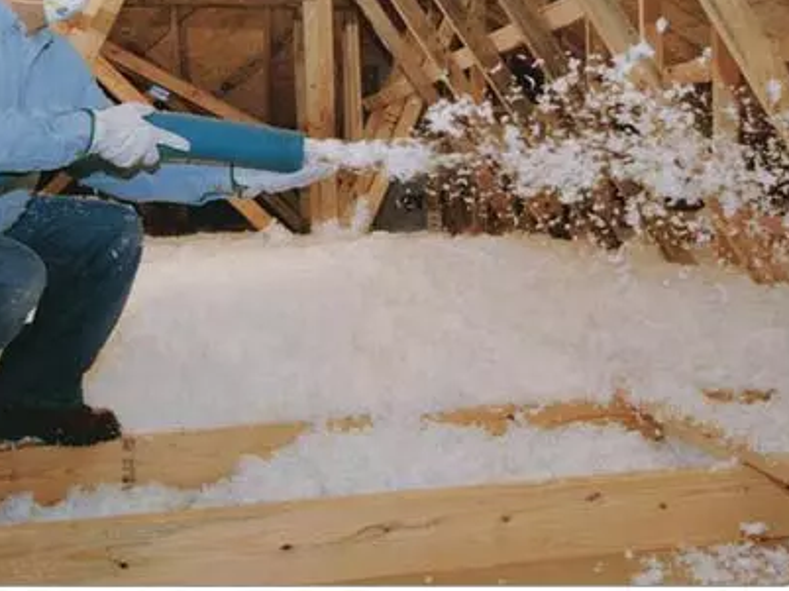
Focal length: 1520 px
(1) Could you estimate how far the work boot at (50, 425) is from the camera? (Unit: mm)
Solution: 3018 mm.
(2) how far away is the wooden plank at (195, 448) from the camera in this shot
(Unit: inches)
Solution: 119.6 in.
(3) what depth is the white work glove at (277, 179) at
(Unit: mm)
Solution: 3177 mm.
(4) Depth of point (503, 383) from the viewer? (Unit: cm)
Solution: 334.3 cm.
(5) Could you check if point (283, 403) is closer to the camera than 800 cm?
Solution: Yep.
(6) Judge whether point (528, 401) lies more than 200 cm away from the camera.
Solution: Yep.
